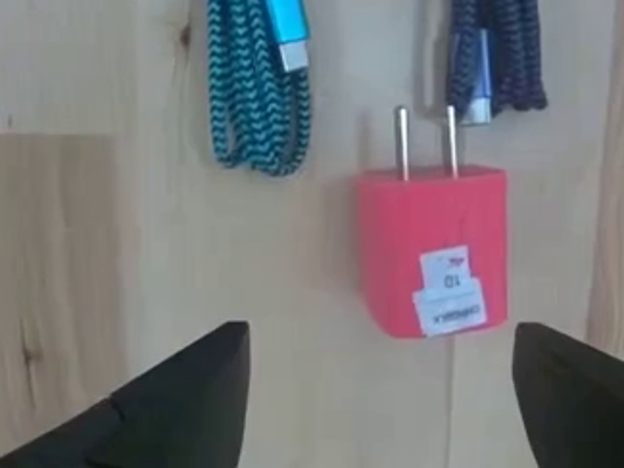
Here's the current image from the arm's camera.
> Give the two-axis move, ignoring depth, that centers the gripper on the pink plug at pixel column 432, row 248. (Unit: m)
Right: 0.014 metres, then up: 0.003 metres.
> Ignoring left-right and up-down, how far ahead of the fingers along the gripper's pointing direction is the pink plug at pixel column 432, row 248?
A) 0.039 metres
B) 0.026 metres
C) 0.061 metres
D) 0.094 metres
A
